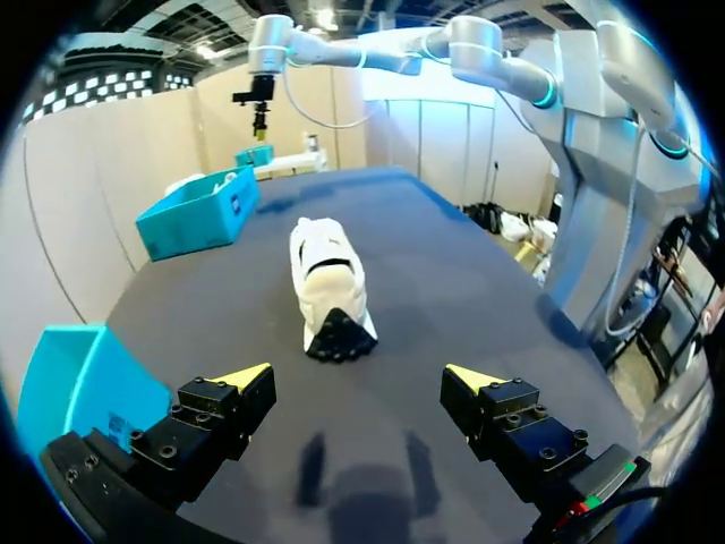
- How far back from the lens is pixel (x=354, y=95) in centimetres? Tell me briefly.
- 178 cm.
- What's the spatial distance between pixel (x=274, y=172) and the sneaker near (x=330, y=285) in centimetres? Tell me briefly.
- Roughly 209 cm in a straight line.
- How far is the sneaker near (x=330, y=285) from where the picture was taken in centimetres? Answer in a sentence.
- It's 24 cm away.
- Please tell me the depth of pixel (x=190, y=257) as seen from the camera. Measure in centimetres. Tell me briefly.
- Depth: 51 cm.
